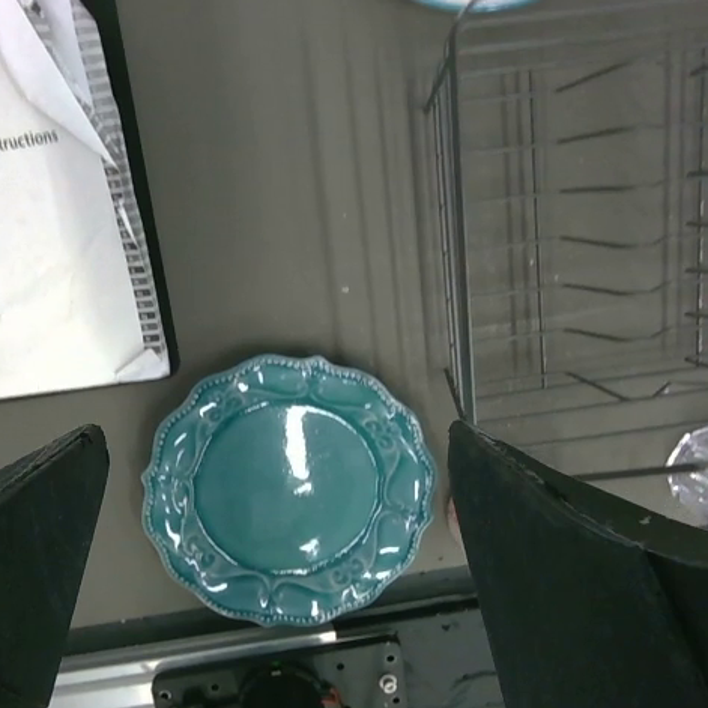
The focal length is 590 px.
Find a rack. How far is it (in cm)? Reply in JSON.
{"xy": [585, 119], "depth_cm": 38.3}
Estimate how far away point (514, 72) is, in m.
0.38
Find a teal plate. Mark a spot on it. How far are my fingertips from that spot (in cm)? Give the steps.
Where the fingertips would meet: at (274, 437), depth ≈ 14.9 cm
Teal plate: at (287, 480), depth ≈ 42.3 cm
Ahead = object depth − fingertip depth = 42.3 − 14.9 = 27.4 cm
Right of the fingertips ≈ 1.1 cm
Down from the fingertips ≈ 6.6 cm
Straight-line distance = √(ahead² + right² + down²) = √(27.4² + 1.1² + 6.6²) = 28.2 cm
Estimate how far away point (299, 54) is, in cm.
36.8
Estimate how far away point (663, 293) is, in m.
0.41
